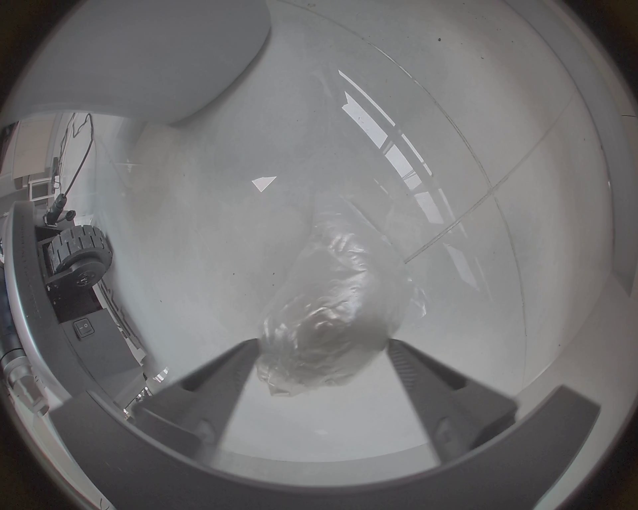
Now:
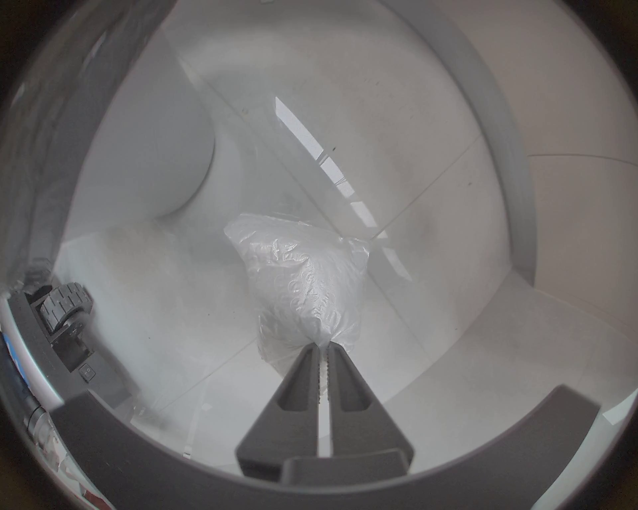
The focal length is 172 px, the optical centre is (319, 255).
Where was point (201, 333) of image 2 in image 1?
[221, 304]
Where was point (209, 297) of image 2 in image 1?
[237, 241]
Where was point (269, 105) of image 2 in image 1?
out of view
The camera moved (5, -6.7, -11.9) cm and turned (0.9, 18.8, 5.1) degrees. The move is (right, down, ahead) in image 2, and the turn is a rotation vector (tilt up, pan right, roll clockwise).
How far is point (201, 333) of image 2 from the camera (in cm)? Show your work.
Same point in image 1: (221, 304)
Lens distortion: too large to triangulate
Estimated depth ≈ 24.9 cm
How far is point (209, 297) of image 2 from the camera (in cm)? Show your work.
Same point in image 1: (237, 241)
Lens distortion: too large to triangulate
Estimated depth ≈ 23.8 cm
